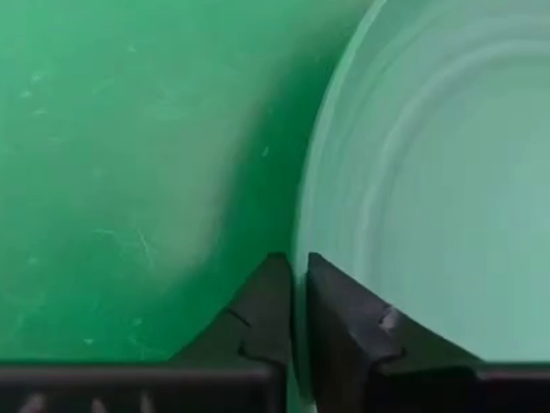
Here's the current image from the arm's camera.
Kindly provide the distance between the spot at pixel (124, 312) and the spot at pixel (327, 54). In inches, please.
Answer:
3.9in
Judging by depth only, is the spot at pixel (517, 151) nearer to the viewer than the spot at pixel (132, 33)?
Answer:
no
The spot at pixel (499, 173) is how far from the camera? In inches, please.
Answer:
6.1in
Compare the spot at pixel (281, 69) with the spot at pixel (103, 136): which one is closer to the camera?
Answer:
the spot at pixel (103, 136)
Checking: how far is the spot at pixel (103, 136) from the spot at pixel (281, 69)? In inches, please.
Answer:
2.3in
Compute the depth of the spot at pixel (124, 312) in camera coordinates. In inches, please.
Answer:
4.5in
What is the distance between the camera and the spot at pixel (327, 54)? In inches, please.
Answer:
5.7in
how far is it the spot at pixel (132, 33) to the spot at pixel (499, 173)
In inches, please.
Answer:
5.0in
